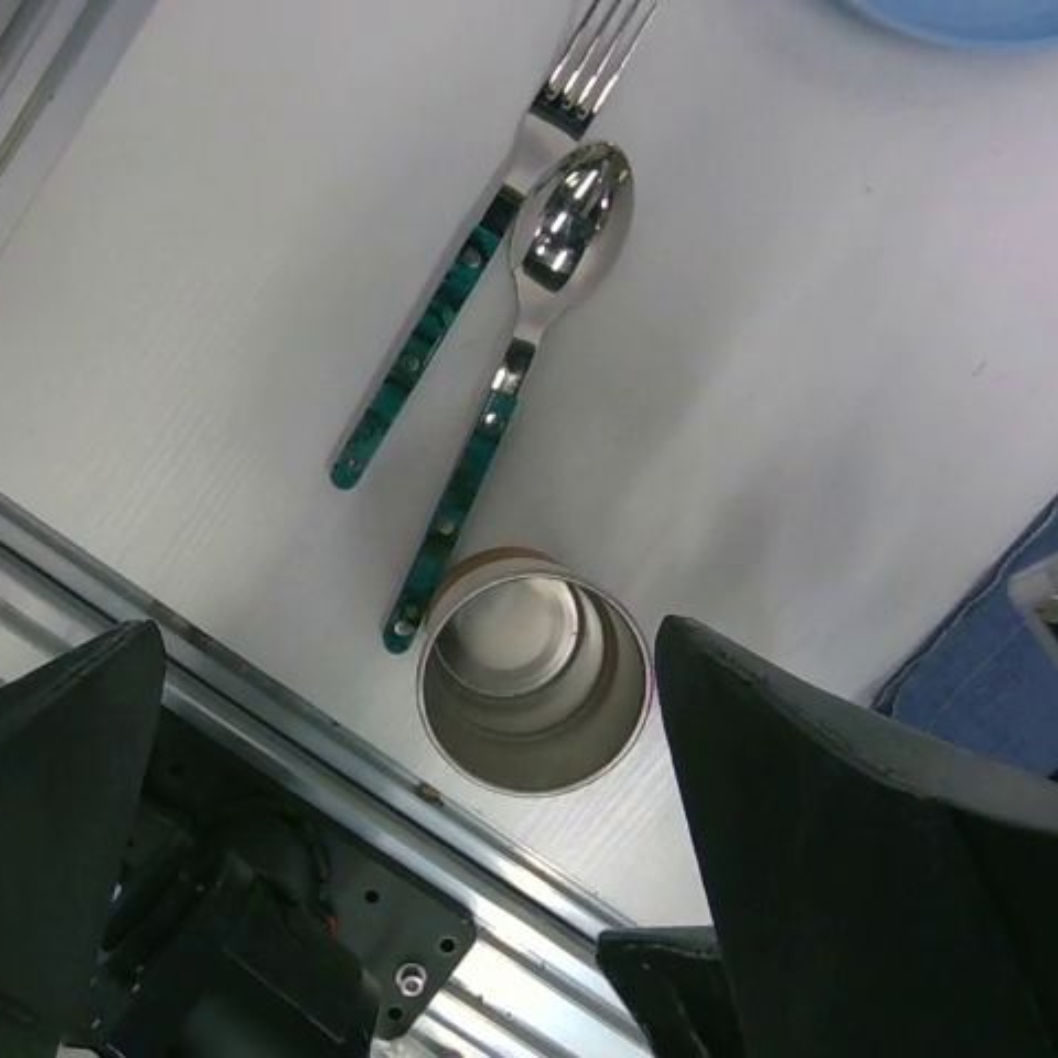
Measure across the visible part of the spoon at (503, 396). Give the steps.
Actual span: about 21.1 cm
Opposite edges: (402, 650), (606, 141)
Span in pixels = sqrt((606 - 402)^2 + (650 - 141)^2) = 548 px
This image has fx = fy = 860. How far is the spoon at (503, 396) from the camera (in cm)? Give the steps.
Distance = focal length * actual span / span in pixels = 860 * 21.1 / 548 = 33.1 cm
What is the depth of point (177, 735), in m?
0.37
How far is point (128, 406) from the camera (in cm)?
35.2
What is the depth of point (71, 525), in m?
0.36
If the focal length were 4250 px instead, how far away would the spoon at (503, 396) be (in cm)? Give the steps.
Distance = focal length * actual span / span in pixels = 4250 * 21.1 / 548 = 163.6 cm
